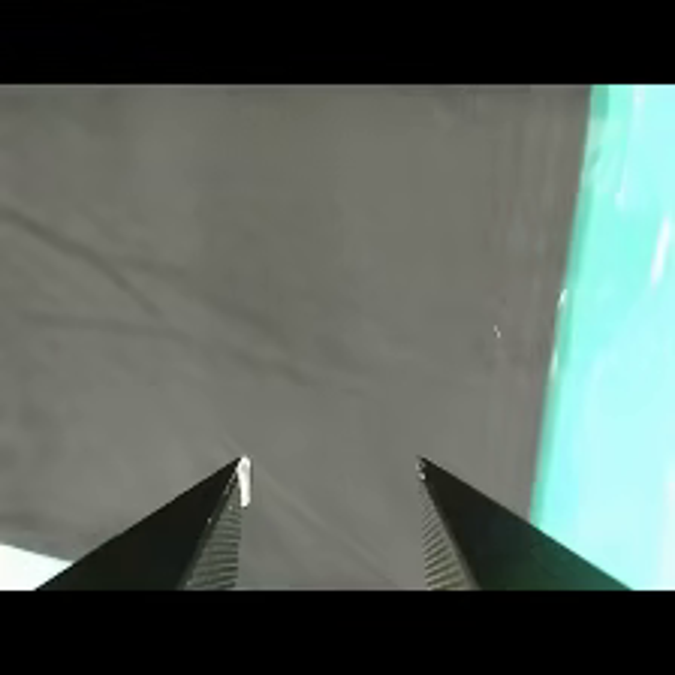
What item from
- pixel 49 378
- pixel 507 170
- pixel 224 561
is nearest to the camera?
pixel 224 561

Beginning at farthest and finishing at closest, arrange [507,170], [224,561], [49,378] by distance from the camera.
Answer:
1. [49,378]
2. [507,170]
3. [224,561]

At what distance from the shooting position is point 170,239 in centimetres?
28.6

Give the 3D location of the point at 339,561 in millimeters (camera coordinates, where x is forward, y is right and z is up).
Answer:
(326, 22, -88)

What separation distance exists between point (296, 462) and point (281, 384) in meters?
0.039

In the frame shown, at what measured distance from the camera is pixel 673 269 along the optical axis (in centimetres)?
23.5

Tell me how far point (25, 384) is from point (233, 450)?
0.109 metres

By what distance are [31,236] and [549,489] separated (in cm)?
24.6

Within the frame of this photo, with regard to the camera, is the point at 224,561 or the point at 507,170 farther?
the point at 507,170

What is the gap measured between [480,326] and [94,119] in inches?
6.80

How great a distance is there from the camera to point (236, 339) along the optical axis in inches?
11.61

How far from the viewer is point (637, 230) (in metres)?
0.234

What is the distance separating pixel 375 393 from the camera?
28.5 centimetres

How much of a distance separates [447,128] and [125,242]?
0.456 ft

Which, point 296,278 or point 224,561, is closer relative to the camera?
point 224,561

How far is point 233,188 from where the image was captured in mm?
270

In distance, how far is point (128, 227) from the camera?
0.952 ft

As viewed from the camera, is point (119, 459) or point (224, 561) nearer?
point (224, 561)

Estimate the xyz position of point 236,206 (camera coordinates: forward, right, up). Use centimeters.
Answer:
(27.2, -2.2, 6.7)

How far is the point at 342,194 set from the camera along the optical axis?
25.8 centimetres

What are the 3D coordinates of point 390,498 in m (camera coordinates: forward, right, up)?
(0.304, 0.043, -0.055)

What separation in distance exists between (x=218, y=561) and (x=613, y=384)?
181mm

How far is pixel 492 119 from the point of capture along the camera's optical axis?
0.234 meters
